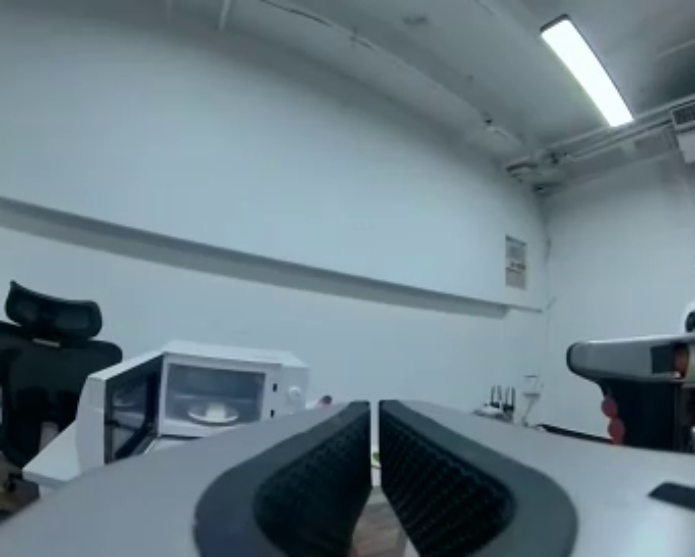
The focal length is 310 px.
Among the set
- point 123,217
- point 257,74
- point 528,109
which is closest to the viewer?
point 123,217

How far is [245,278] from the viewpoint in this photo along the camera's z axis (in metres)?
1.95

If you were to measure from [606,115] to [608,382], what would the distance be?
264.5cm

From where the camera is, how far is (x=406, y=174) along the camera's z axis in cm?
244.3

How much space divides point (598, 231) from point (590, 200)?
40.1 centimetres

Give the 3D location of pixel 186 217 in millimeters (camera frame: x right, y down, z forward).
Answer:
(-938, -343, 1671)

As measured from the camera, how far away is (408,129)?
2.49m

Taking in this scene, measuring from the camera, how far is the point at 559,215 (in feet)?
10.79

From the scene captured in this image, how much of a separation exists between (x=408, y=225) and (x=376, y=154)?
63.1 centimetres

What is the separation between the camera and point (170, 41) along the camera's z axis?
159.9 centimetres

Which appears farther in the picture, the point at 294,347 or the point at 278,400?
the point at 294,347

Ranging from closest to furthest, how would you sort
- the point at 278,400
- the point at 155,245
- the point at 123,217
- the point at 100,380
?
the point at 100,380, the point at 278,400, the point at 123,217, the point at 155,245

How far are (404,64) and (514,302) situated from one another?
8.371 feet

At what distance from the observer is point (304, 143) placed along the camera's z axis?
203.6cm

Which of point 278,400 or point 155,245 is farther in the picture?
point 155,245

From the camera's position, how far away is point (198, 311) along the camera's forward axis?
1805 millimetres

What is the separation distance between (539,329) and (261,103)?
12.018 feet

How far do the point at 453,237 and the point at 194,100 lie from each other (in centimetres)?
229.0

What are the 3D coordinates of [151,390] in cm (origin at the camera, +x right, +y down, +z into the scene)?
(-51.2, 29.7, 72.4)

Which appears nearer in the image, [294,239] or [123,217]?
[123,217]

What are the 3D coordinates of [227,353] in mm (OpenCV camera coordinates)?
(-370, 234, 916)

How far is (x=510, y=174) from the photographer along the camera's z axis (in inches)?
125.46

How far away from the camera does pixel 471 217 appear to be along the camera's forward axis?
9.132ft
